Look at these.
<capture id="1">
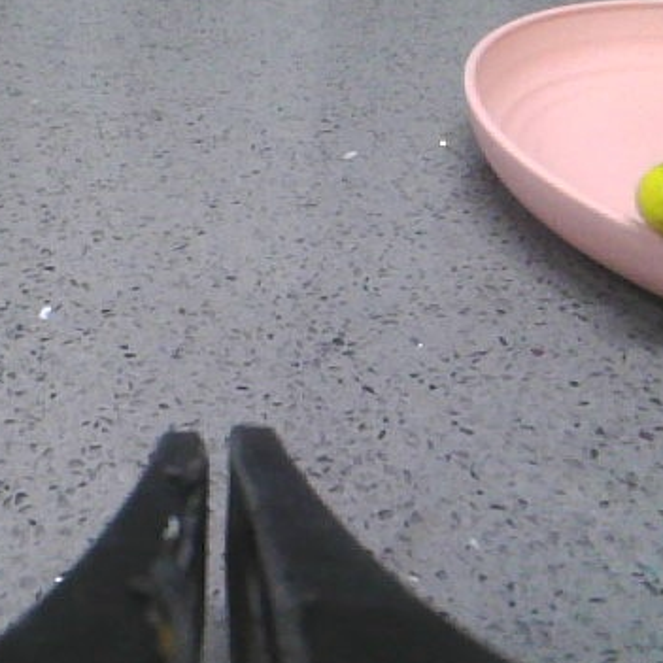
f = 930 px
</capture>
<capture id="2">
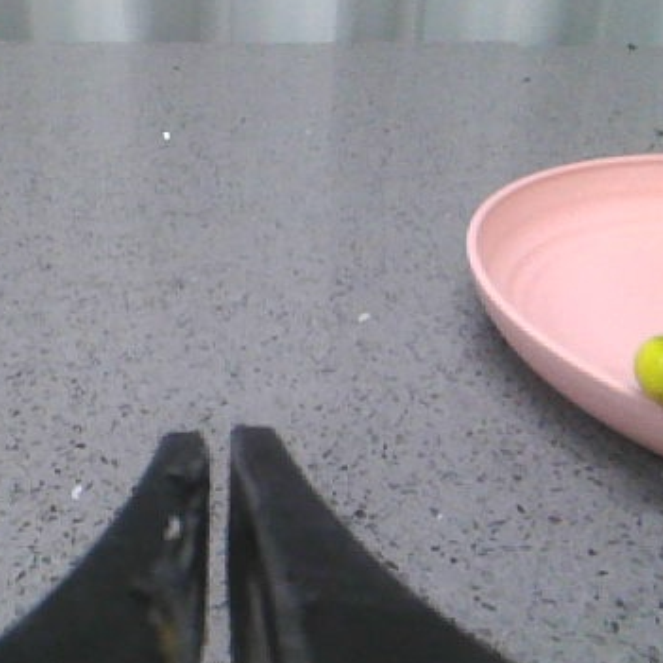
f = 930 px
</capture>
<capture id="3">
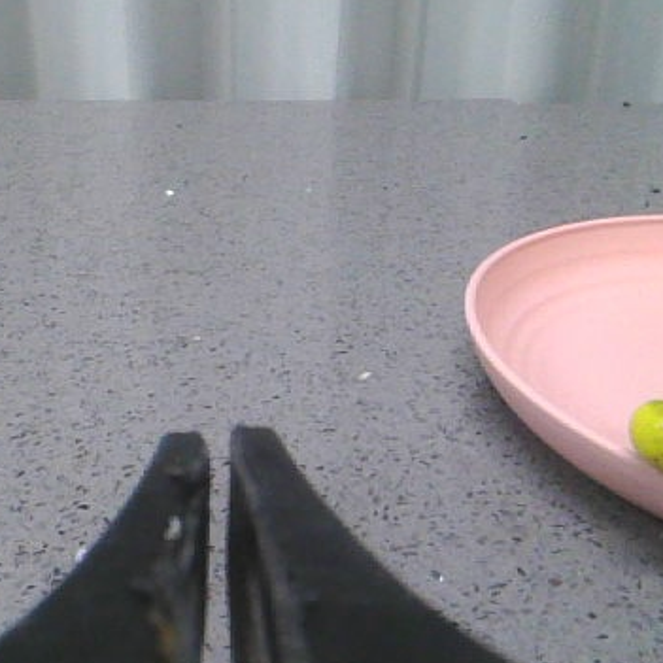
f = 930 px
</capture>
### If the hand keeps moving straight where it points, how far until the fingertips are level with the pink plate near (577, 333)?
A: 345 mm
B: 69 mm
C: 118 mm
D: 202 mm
D

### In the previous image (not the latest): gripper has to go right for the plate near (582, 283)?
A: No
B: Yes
B

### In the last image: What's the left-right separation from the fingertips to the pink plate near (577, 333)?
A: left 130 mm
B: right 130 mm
B

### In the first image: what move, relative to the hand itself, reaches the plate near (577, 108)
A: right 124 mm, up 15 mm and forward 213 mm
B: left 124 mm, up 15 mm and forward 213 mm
A

